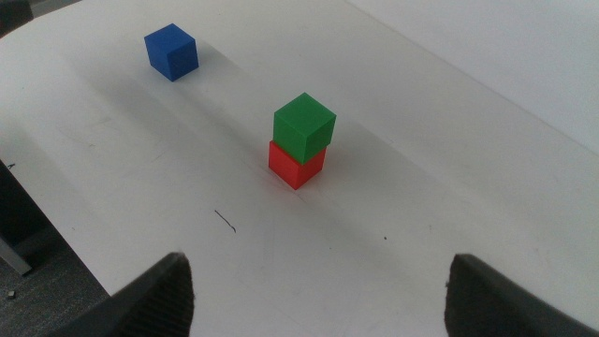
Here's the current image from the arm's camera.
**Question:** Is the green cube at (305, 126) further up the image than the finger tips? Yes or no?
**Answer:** Yes

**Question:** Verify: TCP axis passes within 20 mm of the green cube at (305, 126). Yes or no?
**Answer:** No

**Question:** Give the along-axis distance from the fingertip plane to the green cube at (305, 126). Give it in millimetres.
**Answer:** 338 mm

